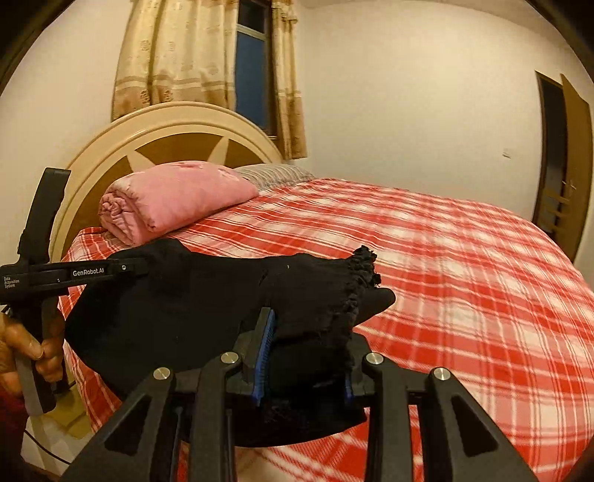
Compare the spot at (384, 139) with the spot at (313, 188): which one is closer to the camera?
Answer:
The spot at (313, 188).
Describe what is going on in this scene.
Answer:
Two black grippers are holding a piece of black fabric over a bed with a red and white plaid cover. A rolled pink blanket and a striped pillow lie near the rounded headboard. Behind the bed are a curtained window, a plain wall and an open door.
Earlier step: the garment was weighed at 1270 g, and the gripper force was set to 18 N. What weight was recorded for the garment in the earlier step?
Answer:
The garment was recorded at 1270 g.
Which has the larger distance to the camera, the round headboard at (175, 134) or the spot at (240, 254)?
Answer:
The round headboard at (175, 134).
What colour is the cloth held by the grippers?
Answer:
The cloth is black.
